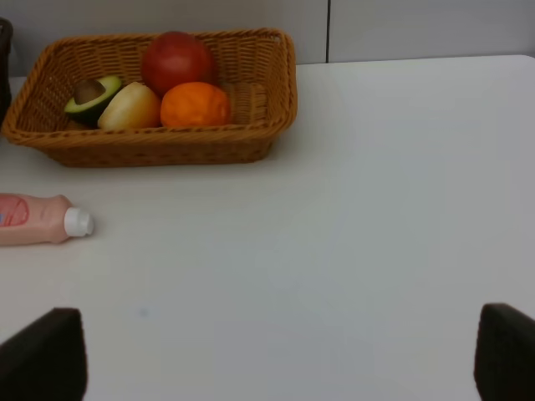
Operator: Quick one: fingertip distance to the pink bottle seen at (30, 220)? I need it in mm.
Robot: 400 mm
